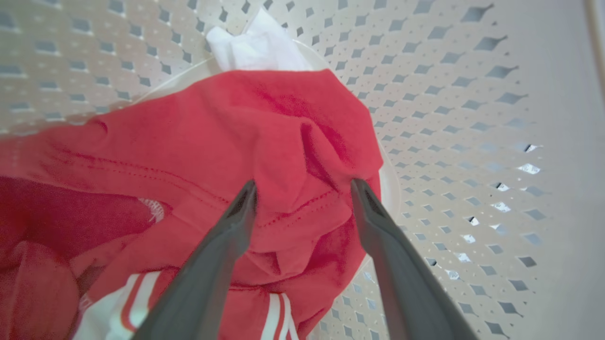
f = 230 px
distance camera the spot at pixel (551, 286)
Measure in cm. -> About 9.2 cm.
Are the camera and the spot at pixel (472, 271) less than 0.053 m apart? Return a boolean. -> False
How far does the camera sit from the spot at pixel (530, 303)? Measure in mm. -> About 98 mm.
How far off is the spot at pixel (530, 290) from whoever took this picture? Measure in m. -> About 0.099 m.
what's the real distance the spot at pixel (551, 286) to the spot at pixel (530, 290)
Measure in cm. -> About 0.9 cm.
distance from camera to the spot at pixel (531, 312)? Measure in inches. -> About 3.8 in.
